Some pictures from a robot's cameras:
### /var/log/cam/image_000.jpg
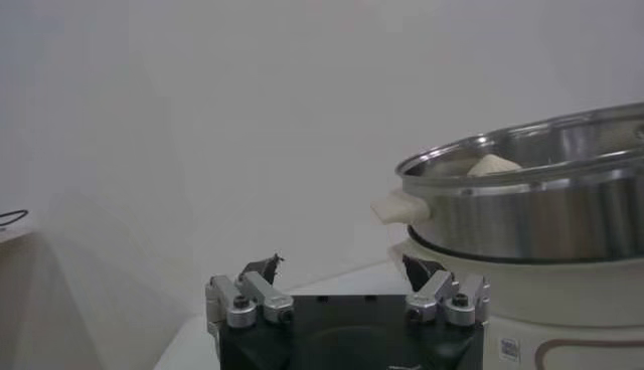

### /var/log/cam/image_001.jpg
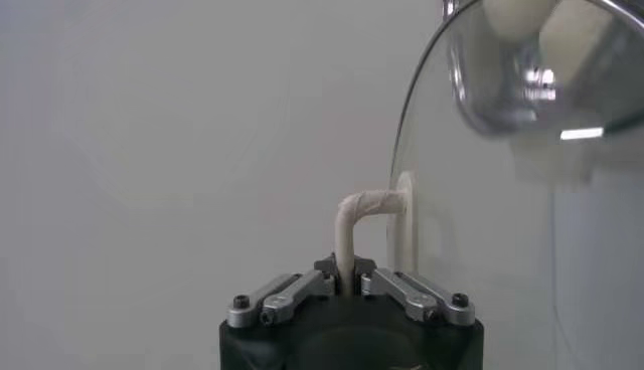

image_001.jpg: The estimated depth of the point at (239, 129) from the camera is 53.5 cm.
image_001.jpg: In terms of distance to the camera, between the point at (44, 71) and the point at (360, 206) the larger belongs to the point at (44, 71).
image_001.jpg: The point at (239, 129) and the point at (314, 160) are 13.0 cm apart.
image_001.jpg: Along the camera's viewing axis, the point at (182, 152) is 52.8 cm out.
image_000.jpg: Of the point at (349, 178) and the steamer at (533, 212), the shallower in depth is the steamer at (533, 212).
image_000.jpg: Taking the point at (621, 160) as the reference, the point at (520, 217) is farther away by 3.4 cm.
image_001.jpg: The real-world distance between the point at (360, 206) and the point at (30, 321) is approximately 62.6 cm.
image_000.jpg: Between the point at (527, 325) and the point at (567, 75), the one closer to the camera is the point at (527, 325).
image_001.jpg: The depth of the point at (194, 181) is 53.2 cm.
